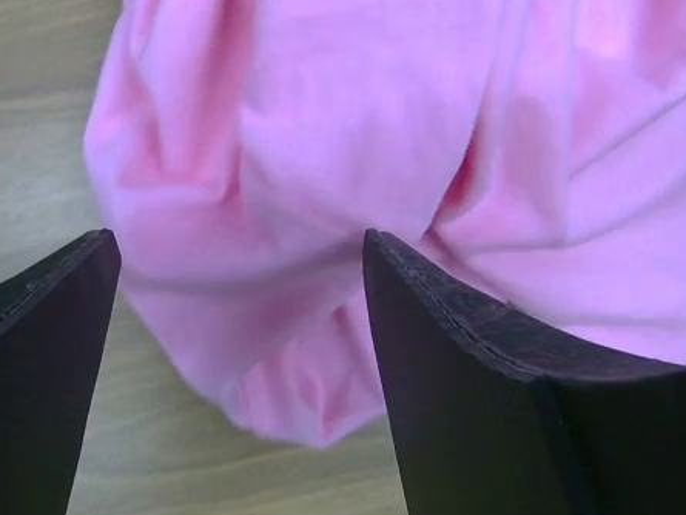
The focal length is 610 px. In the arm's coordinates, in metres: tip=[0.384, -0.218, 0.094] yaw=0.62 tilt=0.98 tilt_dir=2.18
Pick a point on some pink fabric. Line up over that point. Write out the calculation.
Pink fabric: at (446, 22)
Where the gripper would land: (240, 241)
Offset right in the picture ~ 0.049 m
Offset up in the picture ~ 0.052 m
Picture right, in the arm's axes = (cos(yaw), sin(yaw)) = (cos(0.62), sin(0.62)) = (0.814, 0.581)
Picture up, in the arm's axes = (-sin(yaw), cos(yaw)) = (-0.581, 0.814)
Move = offset right * picture right + offset up * picture up = 0.049 * (0.814, 0.581) + 0.052 * (-0.581, 0.814) = (0.010, 0.071) m
Goal = tip + move = (0.384, -0.218) + (0.010, 0.071) = (0.394, -0.147) m
Length of the move = sqrt(0.010**2 + 0.071**2) = 0.072 m
Lined up already (within 0.02 m)? 0.072 >= 0.02, so no
